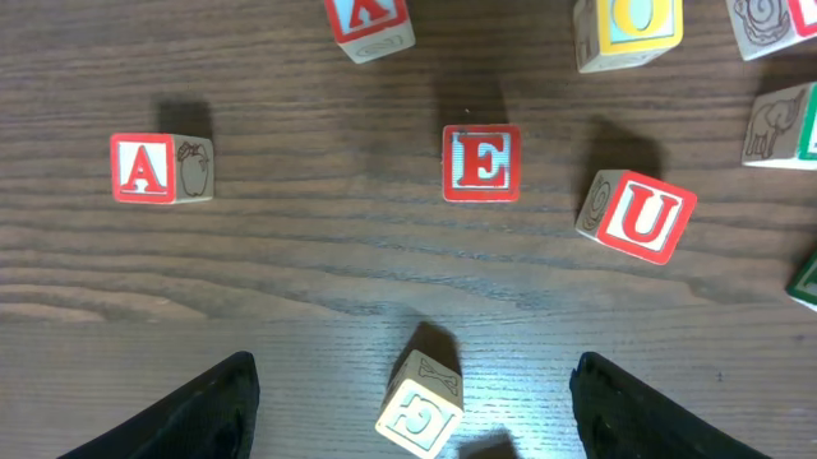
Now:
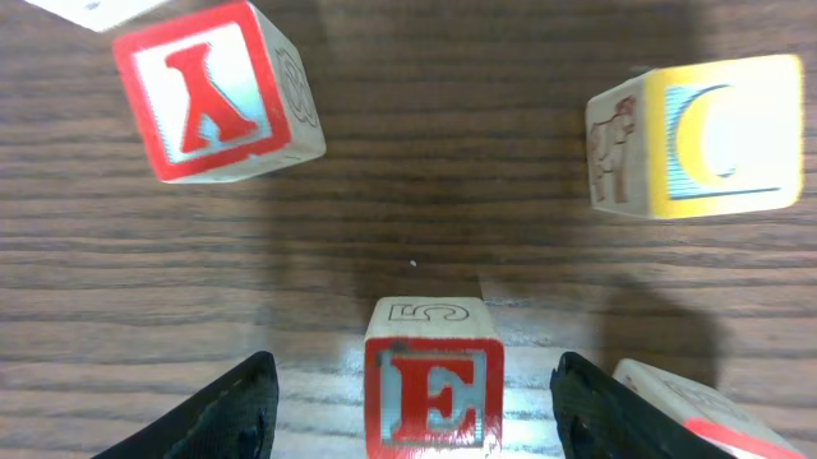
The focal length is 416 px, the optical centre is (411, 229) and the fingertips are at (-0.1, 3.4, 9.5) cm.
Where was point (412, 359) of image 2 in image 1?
[469, 138]
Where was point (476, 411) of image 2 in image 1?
[505, 168]
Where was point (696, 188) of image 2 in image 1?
[626, 36]
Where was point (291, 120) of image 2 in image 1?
[406, 10]
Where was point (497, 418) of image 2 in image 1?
[517, 174]
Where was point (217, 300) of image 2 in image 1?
[346, 138]
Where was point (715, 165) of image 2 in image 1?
[636, 22]
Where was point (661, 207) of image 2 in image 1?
[606, 48]
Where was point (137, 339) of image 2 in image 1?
[296, 165]
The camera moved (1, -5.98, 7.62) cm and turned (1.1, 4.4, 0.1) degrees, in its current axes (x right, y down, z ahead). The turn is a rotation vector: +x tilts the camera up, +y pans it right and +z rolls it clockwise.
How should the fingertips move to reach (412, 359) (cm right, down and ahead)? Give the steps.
Match in image 1: (469, 138)
Lens distortion: small
Corrected for the turn = (469, 138) rotated by (-1.1, -4.4, -0.1) degrees = (436, 147)
Shift in y = 147 - 359 = -212 px
Pixels from centre = 147 - 229 = -82 px
Depth = (focal length * move down - pixels from centre * move ahead) / shift = (416 * (-5.98) - (-82) * 7.62) / (-212) = (-2487.68 - (-624.84)) / (-212) = -1862.84 / (-212) = 8.8 cm
Right of the camera = (x - centre x) * depth / focal length = (412 - 411) * 8.8 / 416 = 0.0 cm
Down from the camera = (y - centre y) * depth / focal length = (359 - 229) * 8.8 / 416 = 2.8 cm
Offset = (right, down, depth) - fingertips = (0.0, 2.8, 8.8) - (-0.1, 3.4, 9.5) = (0.1, -0.6, -0.7) cm
If I closed now, would that point be between the fingertips? yes
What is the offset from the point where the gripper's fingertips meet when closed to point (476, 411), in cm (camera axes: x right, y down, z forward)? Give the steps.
Match in image 1: (505, 168)
Lens distortion: small
Corrected for the turn = (505, 168) rotated by (-1.1, -4.4, -0.1) degrees = (472, 177)
Shift in y = 177 - 411 = -234 px
Pixels from centre = 177 - 229 = -52 px
Depth = (focal length * move down - pixels from centre * move ahead) / shift = (416 * (-5.98) - (-52) * 7.62) / (-234) = (-2487.68 - (-396.24)) / (-234) = -2091.44 / (-234) = 8.9 cm
Right of the camera = (x - centre x) * depth / focal length = (476 - 411) * 8.9 / 416 = 1.4 cm
Down from the camera = (y - centre y) * depth / focal length = (411 - 229) * 8.9 / 416 = 3.9 cm
Offset = (right, down, depth) - fingertips = (1.4, 3.9, 8.9) - (-0.1, 3.4, 9.5) = (1.5, 0.5, -0.6) cm
If I closed now, would that point be between the fingertips? yes
